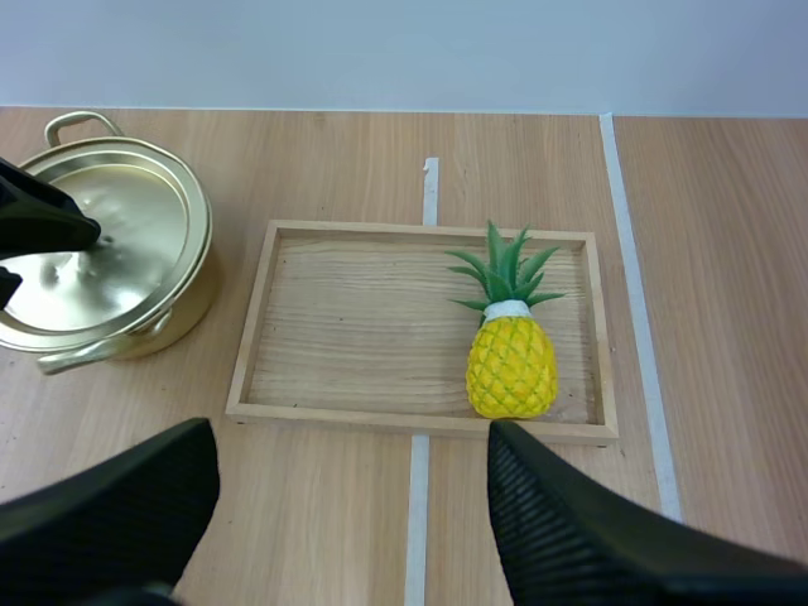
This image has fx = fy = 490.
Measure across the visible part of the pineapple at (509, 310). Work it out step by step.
True size ~ 12.2 cm
Endpoints: (499, 234), (523, 416)
Size in pixels = sqrt((523 - 499)**2 + (416 - 234)**2) = 184 px
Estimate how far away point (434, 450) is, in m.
0.338
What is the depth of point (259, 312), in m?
0.363
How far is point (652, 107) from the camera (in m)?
0.454
